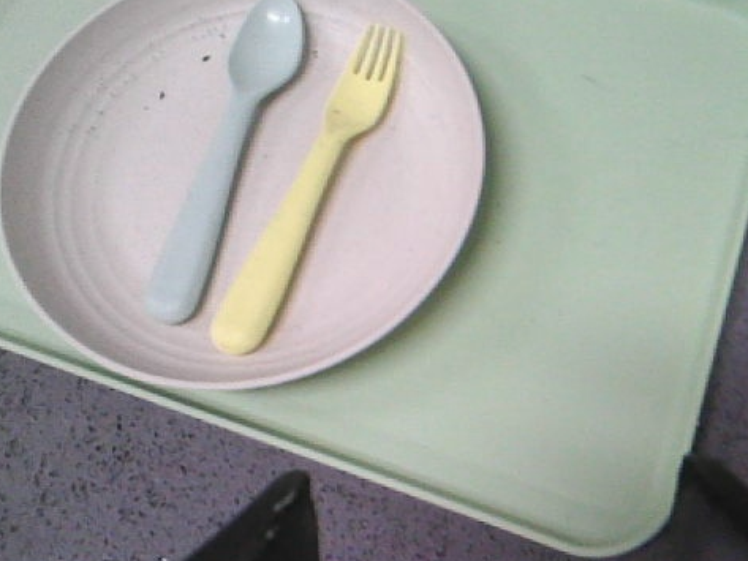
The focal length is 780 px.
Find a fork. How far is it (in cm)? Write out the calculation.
Pixel: (359, 98)
Edges: (227, 353), (396, 30)
Apparent size = sqrt((396 - 227)^2 + (353 - 30)^2) = 365 px
True size: about 16.1 cm
Distance = focal length * true size / apparent size = 780 * 16.1 / 365 = 34.4 cm
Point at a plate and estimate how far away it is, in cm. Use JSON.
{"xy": [113, 125], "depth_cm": 34.7}
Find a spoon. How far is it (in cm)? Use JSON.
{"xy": [268, 49], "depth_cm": 35.1}
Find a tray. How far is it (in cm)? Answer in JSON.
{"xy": [532, 405], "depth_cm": 30.9}
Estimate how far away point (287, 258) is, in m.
0.321
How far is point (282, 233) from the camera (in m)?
0.325
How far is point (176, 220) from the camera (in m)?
0.324
